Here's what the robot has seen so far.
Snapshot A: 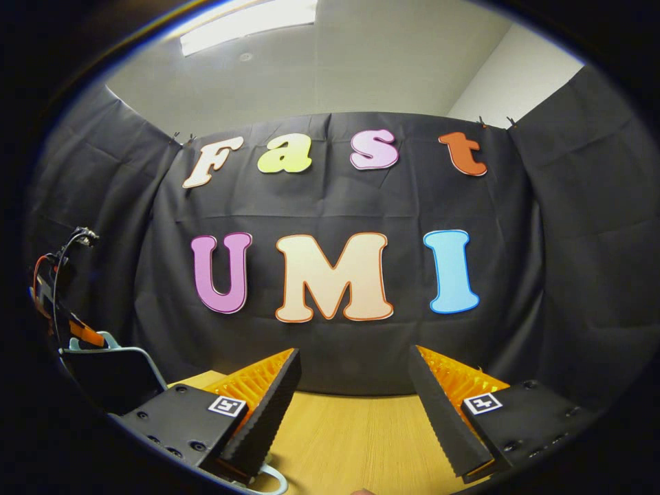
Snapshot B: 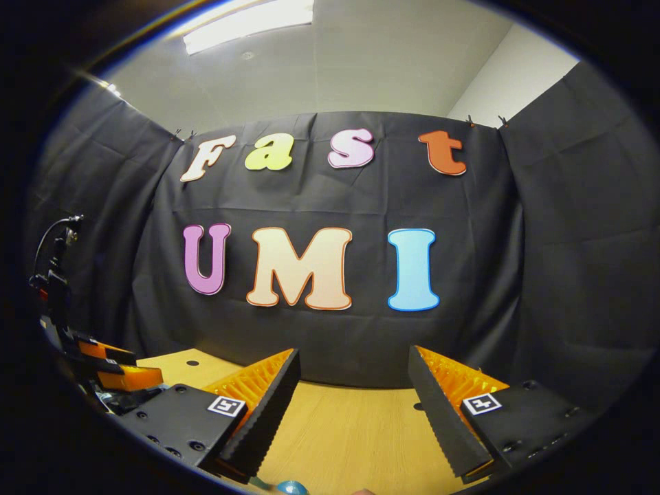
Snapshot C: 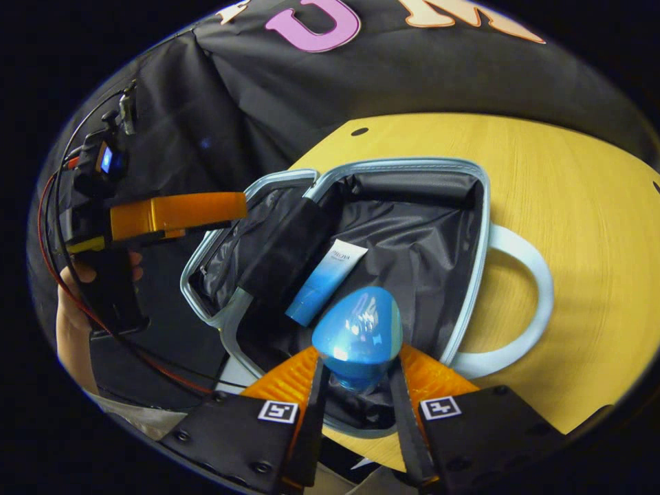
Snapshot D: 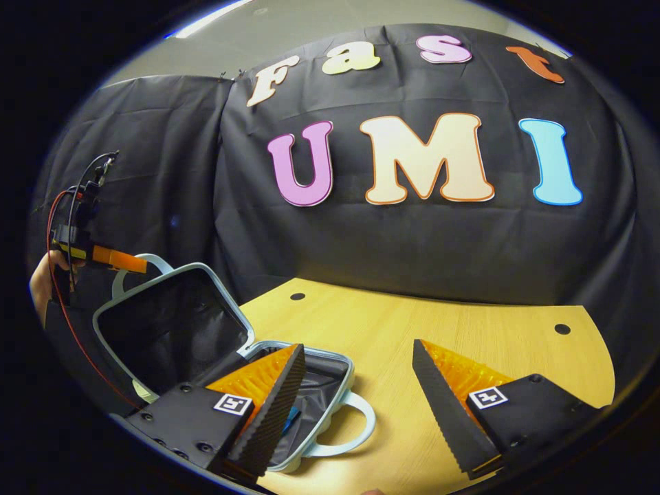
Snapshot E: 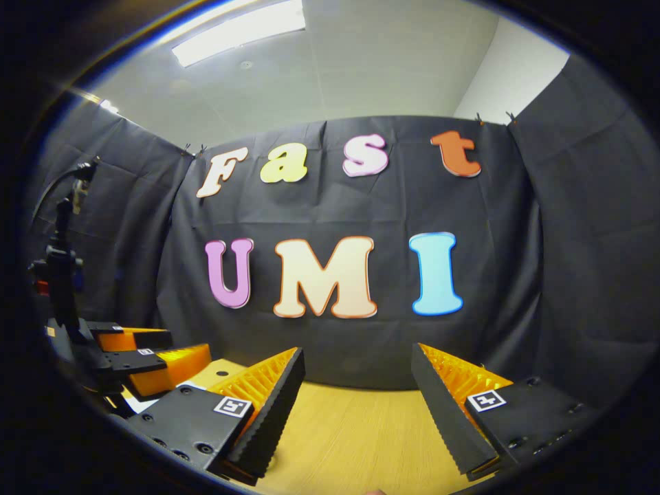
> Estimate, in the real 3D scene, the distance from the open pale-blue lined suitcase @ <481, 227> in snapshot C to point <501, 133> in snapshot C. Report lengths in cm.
about 41.2 centimeters
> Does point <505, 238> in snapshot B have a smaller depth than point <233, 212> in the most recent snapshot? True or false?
true
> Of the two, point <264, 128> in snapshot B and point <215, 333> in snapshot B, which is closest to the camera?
point <215, 333> in snapshot B
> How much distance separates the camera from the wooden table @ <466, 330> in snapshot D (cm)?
about 45.4 centimeters
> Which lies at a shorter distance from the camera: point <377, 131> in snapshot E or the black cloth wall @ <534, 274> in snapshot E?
the black cloth wall @ <534, 274> in snapshot E
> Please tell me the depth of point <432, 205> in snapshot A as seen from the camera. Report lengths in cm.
about 71.6 centimeters
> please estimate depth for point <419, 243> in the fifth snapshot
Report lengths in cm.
about 71.2 centimeters
